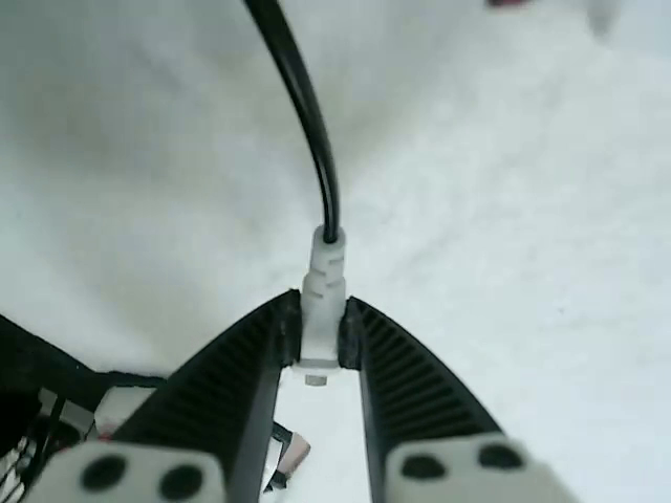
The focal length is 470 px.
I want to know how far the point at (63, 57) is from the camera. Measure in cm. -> 12.7 cm
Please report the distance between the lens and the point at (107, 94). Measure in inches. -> 5.2 in
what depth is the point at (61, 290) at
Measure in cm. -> 20.2 cm
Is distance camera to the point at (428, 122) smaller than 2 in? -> No
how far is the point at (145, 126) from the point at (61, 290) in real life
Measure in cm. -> 10.3 cm
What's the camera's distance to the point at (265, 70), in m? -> 0.120 m
